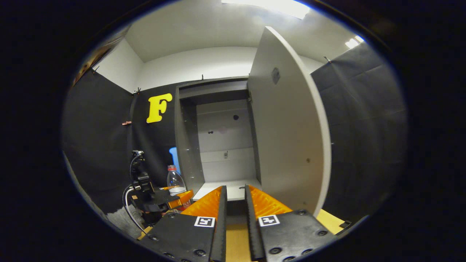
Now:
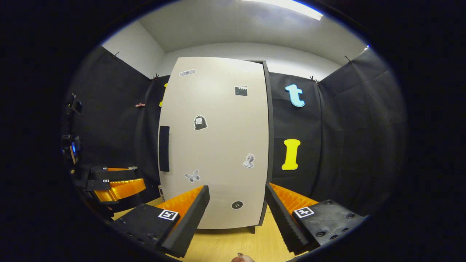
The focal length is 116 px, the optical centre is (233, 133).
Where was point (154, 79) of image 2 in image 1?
[136, 93]
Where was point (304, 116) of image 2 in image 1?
hidden
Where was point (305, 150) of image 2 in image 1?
hidden
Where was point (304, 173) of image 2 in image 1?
hidden
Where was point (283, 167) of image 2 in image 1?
hidden
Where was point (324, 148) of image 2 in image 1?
hidden
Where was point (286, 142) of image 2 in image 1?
hidden
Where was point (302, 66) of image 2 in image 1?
hidden
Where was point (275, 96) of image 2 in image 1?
hidden
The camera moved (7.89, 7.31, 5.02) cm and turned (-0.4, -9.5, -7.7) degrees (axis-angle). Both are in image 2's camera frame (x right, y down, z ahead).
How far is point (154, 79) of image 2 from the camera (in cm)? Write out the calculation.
Same point in image 1: (136, 93)
Lens distortion: too large to triangulate
Depth by eye ≈ 97.0 cm
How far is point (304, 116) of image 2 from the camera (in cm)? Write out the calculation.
Same point in image 1: hidden, so can't triangulate
Depth by eye ≈ 89.6 cm
